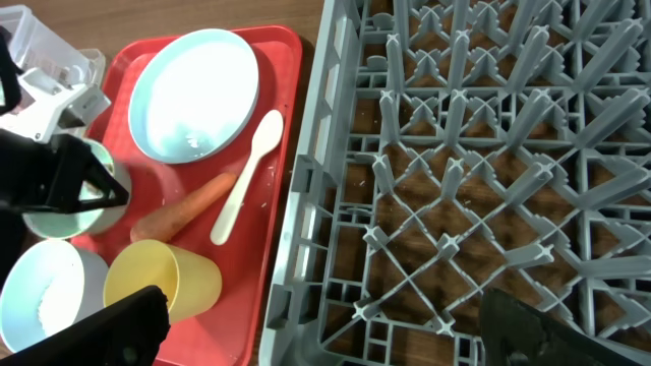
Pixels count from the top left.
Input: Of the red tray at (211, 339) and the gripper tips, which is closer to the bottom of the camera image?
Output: the red tray at (211, 339)
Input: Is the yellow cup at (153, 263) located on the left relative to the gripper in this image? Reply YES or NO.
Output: YES
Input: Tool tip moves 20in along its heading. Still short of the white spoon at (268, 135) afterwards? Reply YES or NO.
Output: NO
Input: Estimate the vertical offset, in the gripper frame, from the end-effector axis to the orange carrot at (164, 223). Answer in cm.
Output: 11.2cm down
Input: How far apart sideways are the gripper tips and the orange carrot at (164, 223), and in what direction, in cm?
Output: 16.8cm left
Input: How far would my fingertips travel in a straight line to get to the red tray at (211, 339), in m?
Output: 0.285m
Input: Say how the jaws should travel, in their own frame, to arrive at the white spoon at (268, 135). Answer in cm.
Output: 6.2cm left, 3.3cm down, 28.1cm forward
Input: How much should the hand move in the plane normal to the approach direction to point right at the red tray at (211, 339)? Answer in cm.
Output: 11.2cm left, 20.7cm down
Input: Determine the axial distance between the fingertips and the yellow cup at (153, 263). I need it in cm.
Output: 17.3cm
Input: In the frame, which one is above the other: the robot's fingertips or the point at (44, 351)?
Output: the robot's fingertips
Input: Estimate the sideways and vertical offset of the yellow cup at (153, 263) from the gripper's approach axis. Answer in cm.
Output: 15.8cm left, 12.4cm down
